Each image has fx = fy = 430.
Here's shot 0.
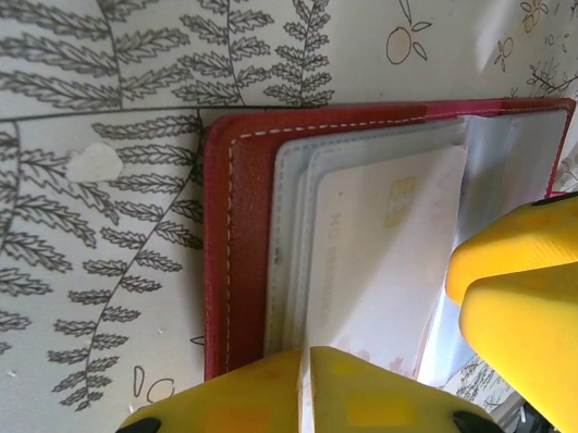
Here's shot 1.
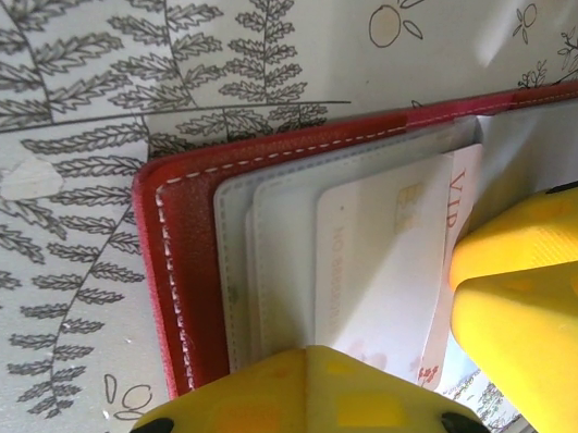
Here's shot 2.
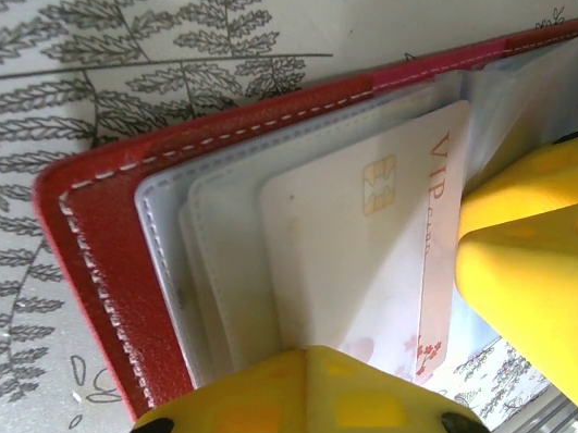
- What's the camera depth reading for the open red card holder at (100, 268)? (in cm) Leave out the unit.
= 6.4
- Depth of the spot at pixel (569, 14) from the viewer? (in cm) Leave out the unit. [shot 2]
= 10.9
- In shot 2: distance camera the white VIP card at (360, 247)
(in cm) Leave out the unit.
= 8.9
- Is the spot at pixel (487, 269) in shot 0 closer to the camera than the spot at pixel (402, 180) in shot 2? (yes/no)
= no
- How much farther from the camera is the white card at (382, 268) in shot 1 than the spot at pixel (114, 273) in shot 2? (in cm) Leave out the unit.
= 3.4
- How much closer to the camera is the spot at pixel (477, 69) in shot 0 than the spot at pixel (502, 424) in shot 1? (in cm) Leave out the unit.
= 11.3
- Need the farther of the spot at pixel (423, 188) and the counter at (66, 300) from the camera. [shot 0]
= spot at pixel (423, 188)
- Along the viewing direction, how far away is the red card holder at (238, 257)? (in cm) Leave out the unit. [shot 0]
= 7.7
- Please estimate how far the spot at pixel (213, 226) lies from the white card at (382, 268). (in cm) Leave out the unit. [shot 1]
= 4.5
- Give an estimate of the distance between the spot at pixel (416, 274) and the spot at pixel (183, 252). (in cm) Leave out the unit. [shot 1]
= 6.4
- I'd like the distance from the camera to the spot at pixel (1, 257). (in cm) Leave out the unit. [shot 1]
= 6.1
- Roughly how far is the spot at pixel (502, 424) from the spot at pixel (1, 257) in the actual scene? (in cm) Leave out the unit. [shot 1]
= 25.6
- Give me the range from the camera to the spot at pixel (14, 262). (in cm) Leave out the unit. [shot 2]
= 6.2
